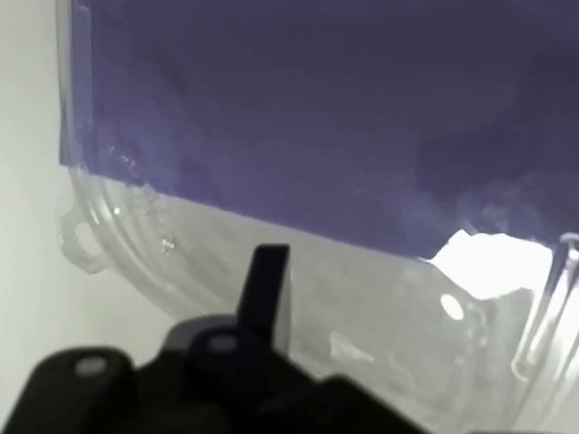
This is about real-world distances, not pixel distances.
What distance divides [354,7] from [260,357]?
12.8 centimetres

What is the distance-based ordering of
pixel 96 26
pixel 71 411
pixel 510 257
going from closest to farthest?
pixel 71 411, pixel 510 257, pixel 96 26

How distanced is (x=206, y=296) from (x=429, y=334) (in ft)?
0.27

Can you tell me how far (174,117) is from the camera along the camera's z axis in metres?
0.25

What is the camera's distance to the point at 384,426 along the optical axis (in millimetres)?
91

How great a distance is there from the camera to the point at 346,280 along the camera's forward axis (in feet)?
0.74

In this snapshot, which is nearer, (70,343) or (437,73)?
(437,73)

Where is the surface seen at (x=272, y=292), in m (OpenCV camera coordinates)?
(-0.003, 0.014, 0.136)

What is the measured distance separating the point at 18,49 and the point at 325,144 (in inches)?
5.45

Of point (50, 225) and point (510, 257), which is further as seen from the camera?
point (50, 225)

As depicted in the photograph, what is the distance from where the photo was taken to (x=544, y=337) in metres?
0.19

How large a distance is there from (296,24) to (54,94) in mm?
109

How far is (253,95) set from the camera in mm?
234

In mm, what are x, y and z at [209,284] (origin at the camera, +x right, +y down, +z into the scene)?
(-26, 23, 254)

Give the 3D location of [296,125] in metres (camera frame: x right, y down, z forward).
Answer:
(0.002, -0.028, 0.226)

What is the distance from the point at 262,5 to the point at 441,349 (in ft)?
0.38

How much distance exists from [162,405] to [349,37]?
13.2 cm

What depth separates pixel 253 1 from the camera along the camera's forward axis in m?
0.23

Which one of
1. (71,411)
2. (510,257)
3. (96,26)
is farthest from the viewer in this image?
(96,26)

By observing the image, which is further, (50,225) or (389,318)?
(50,225)

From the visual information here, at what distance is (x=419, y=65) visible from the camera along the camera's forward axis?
0.20 metres

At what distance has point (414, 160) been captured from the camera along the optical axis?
0.21 m

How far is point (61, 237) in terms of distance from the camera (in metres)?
0.29
